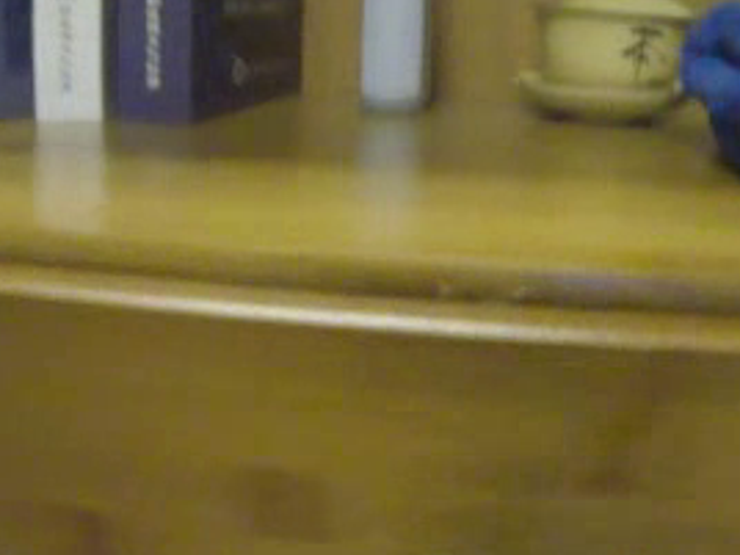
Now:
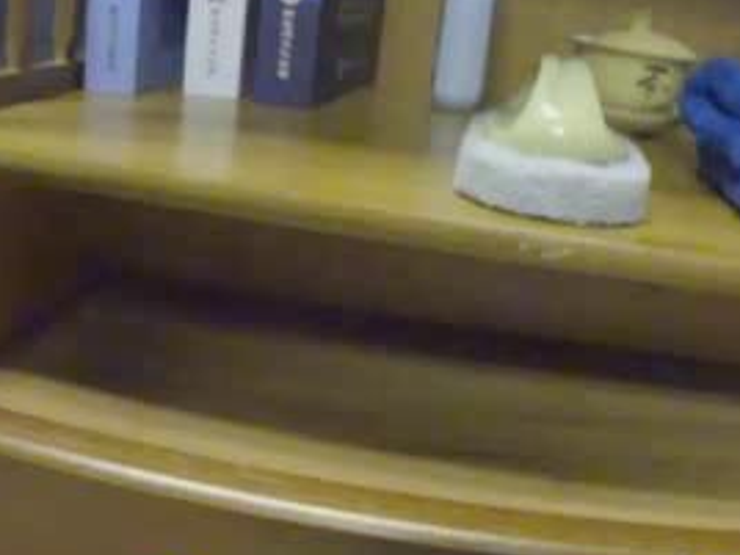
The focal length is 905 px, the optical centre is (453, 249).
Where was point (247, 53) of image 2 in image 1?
[108, 59]
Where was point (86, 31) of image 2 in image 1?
out of view
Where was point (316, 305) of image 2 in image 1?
hidden
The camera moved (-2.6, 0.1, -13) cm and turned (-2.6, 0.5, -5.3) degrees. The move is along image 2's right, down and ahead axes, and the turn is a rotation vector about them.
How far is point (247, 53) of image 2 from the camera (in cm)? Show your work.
In image 1: (108, 59)
Lens distortion: too large to triangulate
Depth by eye ≈ 49.3 cm
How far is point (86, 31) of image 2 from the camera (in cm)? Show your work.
In image 1: out of view, so can't triangulate
Depth by eye ≈ 46.5 cm
